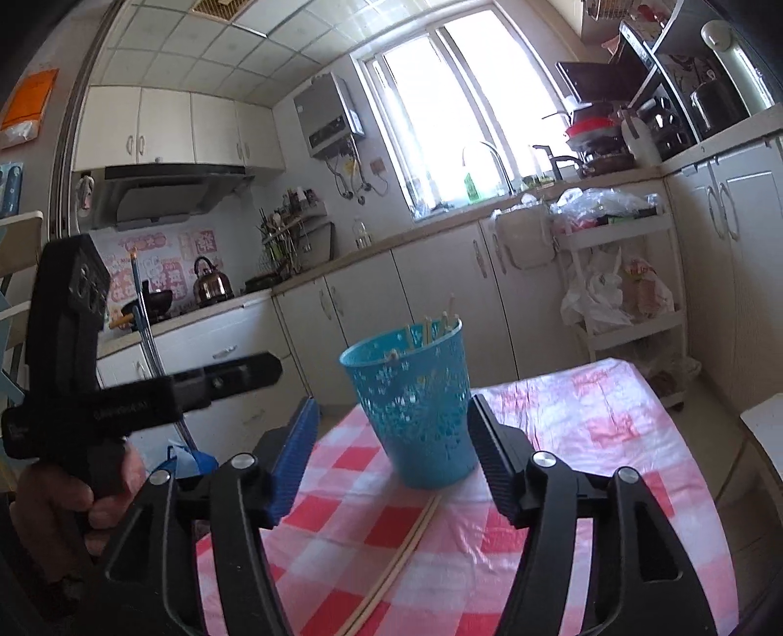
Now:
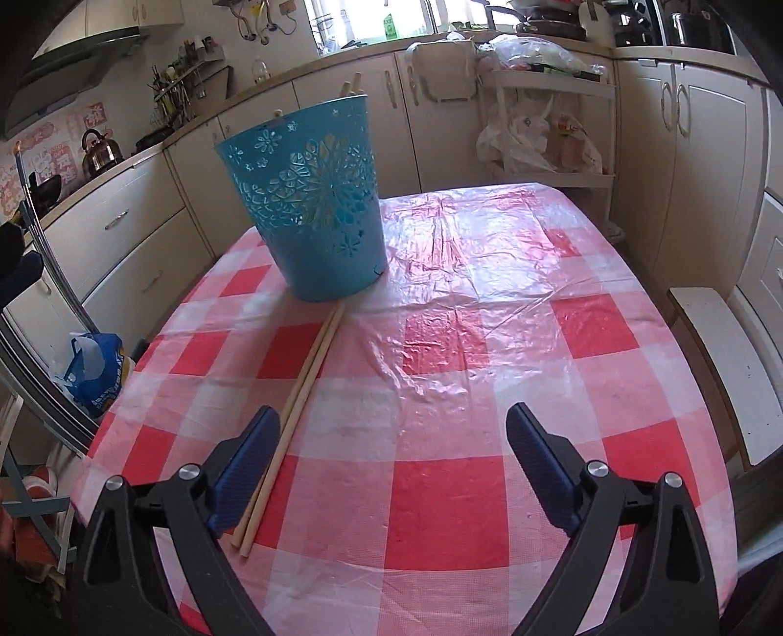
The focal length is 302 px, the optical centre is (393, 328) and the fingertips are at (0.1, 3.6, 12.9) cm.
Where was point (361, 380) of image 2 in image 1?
[447, 555]
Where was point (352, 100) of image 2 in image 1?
[449, 338]
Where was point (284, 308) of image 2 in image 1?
[390, 491]
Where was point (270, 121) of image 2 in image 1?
[387, 361]
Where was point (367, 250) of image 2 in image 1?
[462, 453]
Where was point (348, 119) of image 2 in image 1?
[447, 354]
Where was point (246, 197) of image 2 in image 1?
[366, 409]
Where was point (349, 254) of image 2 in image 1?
[447, 457]
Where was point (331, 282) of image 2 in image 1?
[430, 475]
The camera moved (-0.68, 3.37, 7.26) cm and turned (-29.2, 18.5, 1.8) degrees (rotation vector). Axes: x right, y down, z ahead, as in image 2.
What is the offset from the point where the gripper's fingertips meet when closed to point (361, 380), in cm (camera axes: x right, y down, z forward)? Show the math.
Same point in image 1: (447, 555)
Lens distortion: too large to triangulate
Depth by eye: about 19.0 cm
Right of the camera = (x - centre x) * depth / focal length = (361 - 393) * 19.0 / 302 = -2.0 cm
Down from the camera = (y - centre y) * depth / focal length = (380 - 328) * 19.0 / 302 = 3.3 cm
From the fingertips = (right, down, depth) - fingertips = (-2.0, 3.3, 19.0) - (0.1, 3.6, 12.9) = (-2.1, -0.3, 6.1) cm
Between the fingers? no
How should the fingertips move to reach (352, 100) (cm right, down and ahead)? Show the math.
Same point in image 1: (449, 338)
Lens distortion: too large to triangulate
Depth by eye: about 16.1 cm
Right of the camera: about -2.8 cm
Down from the camera: about -15.6 cm
From the fingertips = (right, down, depth) - fingertips = (-2.8, -15.6, 16.1) - (0.1, 3.6, 12.9) = (-2.9, -19.2, 3.2) cm
Between the fingers? no
